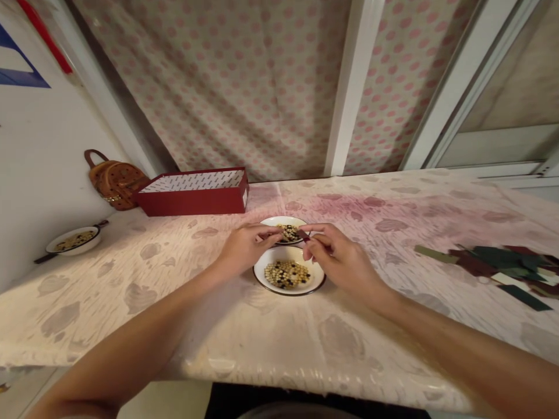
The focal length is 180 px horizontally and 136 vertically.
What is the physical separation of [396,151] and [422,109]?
0.19 meters

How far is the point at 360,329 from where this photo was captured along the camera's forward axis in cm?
27.1

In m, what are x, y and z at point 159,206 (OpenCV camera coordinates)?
(-0.362, -0.014, 0.488)

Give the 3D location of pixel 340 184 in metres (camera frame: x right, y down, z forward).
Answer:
(0.204, -0.119, 0.694)

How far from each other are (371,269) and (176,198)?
48.7 cm

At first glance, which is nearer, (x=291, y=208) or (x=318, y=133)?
(x=291, y=208)

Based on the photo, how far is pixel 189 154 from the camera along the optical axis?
2.483 ft

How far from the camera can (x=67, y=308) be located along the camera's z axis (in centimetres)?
25.5

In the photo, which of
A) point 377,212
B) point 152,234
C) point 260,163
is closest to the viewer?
point 152,234

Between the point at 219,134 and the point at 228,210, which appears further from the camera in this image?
the point at 219,134

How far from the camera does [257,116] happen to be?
2.175ft

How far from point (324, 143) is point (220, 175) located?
1.514ft

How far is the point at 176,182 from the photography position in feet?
2.07

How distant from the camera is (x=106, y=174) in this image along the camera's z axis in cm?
47.8

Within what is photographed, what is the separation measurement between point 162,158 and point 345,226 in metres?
0.91

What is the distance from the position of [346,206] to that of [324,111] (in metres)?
0.47

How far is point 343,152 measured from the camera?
710mm

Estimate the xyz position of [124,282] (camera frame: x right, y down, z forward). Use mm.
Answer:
(-304, 192, 305)

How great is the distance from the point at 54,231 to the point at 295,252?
623 mm

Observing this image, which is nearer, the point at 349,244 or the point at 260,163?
the point at 349,244

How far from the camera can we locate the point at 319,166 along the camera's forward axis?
875 millimetres

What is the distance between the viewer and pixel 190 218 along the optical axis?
50.6 centimetres

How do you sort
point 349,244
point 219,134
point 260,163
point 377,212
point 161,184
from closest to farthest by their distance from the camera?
point 349,244 < point 377,212 < point 161,184 < point 219,134 < point 260,163
